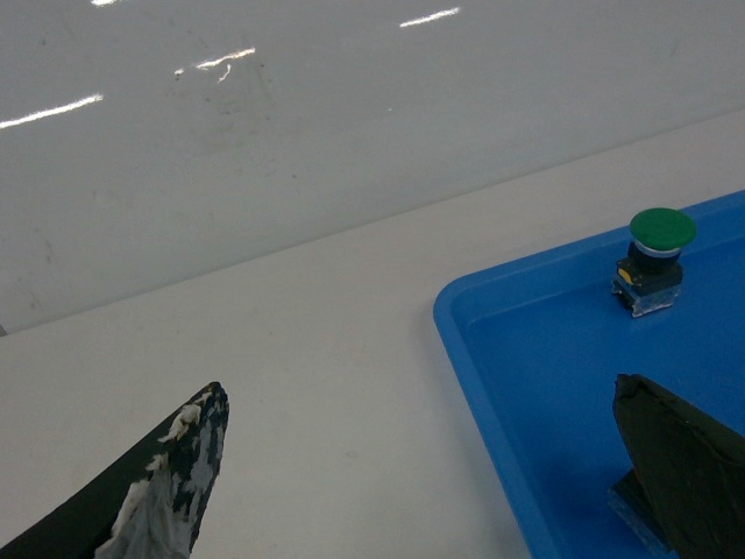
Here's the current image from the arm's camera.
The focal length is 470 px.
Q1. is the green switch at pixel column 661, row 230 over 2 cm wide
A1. yes

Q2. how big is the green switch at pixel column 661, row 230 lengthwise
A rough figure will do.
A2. around 8 cm

